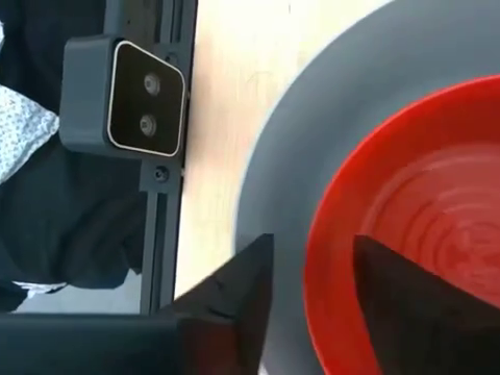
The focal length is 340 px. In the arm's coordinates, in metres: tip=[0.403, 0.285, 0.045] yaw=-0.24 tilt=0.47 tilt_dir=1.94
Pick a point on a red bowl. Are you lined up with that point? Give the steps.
Red bowl: at (478, 218)
Going straight down, the gripper lands at: (321, 246)
Gap right in the picture ≈ 0.053 m
Gap up in the picture ≈ 0.008 m
Picture right, in the arm's axes = (cos(yaw), sin(yaw)) = (cos(-0.24), sin(-0.24)) = (0.971, -0.238)
Picture up, in the arm's axes = (-sin(yaw), cos(yaw)) = (0.238, 0.971)
Move = gap right × picture right + gap up × picture up = 0.053 × (0.971, -0.238) + 0.008 × (0.238, 0.971) = (0.053, -0.005) m
Goal = tip + move = (0.403, 0.285) + (0.053, -0.005) = (0.456, 0.280) m
Length of the move = √(0.053² + (-0.005)²) = 0.053 m
Lined up (within 0.02 m)? 0.053 ≥ 0.02, so no
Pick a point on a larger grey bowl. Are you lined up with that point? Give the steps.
Larger grey bowl: at (301, 135)
Going straight down, the gripper lands at: (321, 246)
Gap right in the picture ≈ -0.006 m
Gap up in the picture ≈ 0.036 m
Picture right, in the arm's axes = (cos(yaw), sin(yaw)) = (cos(-0.24), sin(-0.24)) = (0.971, -0.238)
Picture up, in the arm's axes = (-sin(yaw), cos(yaw)) = (0.238, 0.971)
Move = gap right × picture right + gap up × picture up = -0.006 × (0.971, -0.238) + 0.036 × (0.238, 0.971) = (0.003, 0.036) m
Goal = tip + move = (0.403, 0.285) + (0.003, 0.036) = (0.406, 0.321) m
Length of the move = √(0.003² + 0.036²) = 0.036 m
Lined up (within 0.02 m)? 0.036 ≥ 0.02, so no
